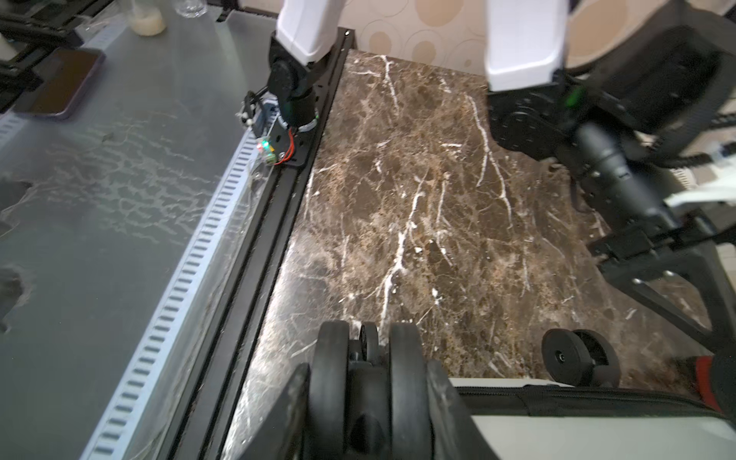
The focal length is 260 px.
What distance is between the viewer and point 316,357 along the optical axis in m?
0.080

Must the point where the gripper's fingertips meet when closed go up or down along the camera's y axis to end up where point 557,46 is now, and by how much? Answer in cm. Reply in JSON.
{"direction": "up", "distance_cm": 18.2}

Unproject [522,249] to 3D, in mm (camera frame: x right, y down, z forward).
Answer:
(245, 31, 407)

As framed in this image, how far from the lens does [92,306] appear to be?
1.022ft

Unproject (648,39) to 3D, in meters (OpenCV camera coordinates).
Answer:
(0.198, -0.124, 0.181)

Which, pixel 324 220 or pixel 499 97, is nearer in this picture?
pixel 499 97

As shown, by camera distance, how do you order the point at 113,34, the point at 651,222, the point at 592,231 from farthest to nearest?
the point at 113,34
the point at 592,231
the point at 651,222

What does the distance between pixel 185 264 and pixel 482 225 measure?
0.439 m

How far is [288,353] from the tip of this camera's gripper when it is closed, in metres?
0.255

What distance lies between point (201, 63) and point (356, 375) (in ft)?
2.126

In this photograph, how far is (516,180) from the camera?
0.466 metres

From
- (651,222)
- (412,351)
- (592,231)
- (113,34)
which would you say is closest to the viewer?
(412,351)

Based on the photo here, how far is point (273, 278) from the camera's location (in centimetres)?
34.9

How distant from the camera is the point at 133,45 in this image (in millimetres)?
519

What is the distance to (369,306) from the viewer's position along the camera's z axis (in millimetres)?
346

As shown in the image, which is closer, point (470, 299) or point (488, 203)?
point (470, 299)

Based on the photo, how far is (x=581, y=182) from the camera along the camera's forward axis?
10.05 inches

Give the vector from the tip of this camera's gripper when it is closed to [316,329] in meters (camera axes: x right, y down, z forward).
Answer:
(-0.064, 0.070, 0.232)

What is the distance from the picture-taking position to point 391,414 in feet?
0.237

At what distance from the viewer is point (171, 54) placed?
20.44 inches

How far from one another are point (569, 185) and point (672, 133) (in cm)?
28.7

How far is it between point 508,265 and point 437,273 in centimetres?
11.2

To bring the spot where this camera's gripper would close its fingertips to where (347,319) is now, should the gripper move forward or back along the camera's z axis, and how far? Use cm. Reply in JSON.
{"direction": "forward", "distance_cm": 24.1}

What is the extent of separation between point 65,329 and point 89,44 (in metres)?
0.529

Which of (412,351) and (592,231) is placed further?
(592,231)

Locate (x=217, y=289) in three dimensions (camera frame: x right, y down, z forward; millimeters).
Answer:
(-195, 75, 335)

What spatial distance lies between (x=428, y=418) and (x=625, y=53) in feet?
0.917
